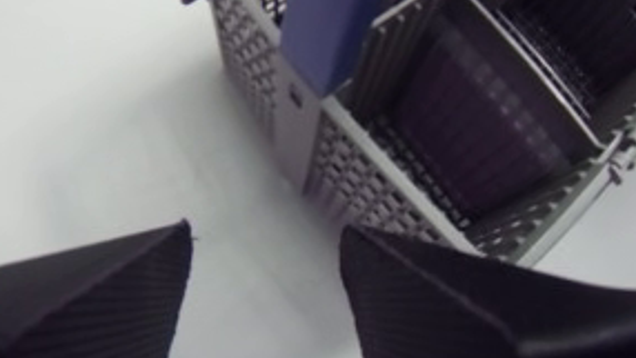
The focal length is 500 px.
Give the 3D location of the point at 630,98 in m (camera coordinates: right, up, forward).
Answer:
(0.114, 0.024, 0.156)

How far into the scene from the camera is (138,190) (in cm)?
23.2

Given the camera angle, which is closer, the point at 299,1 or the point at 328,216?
the point at 299,1

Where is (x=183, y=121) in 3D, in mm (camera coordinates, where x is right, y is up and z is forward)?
(-67, 28, 243)

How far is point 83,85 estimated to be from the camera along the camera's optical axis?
9.54 inches

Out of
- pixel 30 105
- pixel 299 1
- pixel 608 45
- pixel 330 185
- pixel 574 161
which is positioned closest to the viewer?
pixel 299 1

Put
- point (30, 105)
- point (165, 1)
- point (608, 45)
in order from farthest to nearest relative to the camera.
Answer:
point (165, 1) > point (30, 105) > point (608, 45)

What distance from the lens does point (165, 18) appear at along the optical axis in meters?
0.256

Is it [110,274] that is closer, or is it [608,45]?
[110,274]

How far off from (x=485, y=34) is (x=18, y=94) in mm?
234

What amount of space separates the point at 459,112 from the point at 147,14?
0.579 ft

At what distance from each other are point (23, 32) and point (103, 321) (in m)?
0.253

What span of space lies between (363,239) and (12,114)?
0.733 ft

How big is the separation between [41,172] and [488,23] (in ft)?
0.709

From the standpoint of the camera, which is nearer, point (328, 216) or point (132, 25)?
point (328, 216)

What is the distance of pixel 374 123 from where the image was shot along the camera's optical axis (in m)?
0.225

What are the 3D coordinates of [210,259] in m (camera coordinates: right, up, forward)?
(-0.049, -0.038, 0.227)

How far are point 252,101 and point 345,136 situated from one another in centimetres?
10.6

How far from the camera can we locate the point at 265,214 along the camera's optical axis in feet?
0.770

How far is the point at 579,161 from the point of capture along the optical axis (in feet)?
0.474

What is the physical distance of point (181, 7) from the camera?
0.258 m

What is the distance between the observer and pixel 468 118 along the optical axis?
182 millimetres

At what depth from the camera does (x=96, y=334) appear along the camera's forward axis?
6.2cm
